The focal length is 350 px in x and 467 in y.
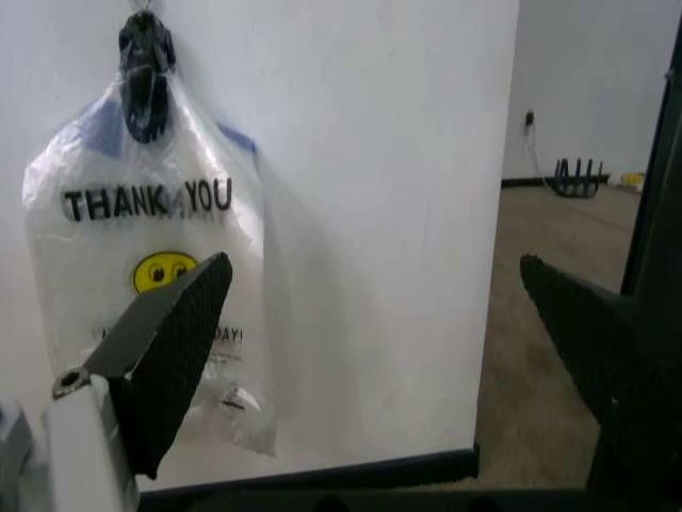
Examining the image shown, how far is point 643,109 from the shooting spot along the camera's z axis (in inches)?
103.16

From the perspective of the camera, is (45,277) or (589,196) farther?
(589,196)

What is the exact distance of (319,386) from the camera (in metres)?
0.603

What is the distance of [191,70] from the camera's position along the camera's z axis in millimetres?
460

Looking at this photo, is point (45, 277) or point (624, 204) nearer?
point (45, 277)

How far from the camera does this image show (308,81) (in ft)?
1.580

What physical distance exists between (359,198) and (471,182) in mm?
180

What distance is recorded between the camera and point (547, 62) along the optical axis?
8.178ft

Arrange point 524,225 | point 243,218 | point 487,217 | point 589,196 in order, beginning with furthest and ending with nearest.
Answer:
1. point 589,196
2. point 524,225
3. point 487,217
4. point 243,218

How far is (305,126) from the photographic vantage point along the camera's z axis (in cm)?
49.6

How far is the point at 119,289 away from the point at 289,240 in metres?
0.243

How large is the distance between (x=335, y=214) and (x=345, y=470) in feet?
1.214

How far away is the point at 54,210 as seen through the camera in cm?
44.3

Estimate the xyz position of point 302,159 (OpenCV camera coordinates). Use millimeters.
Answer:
(-52, -109, 506)

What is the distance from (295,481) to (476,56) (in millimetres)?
617

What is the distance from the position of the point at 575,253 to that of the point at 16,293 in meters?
2.006

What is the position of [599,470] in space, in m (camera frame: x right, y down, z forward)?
(0.433, 0.261, 0.567)

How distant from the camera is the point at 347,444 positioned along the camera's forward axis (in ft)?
2.106

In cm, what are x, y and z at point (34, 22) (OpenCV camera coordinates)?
(-37.7, -22.1, 42.8)

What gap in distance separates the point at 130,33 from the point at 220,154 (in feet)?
0.505

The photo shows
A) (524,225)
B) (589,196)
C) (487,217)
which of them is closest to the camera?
(487,217)

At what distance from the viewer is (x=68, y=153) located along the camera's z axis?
1.433 ft
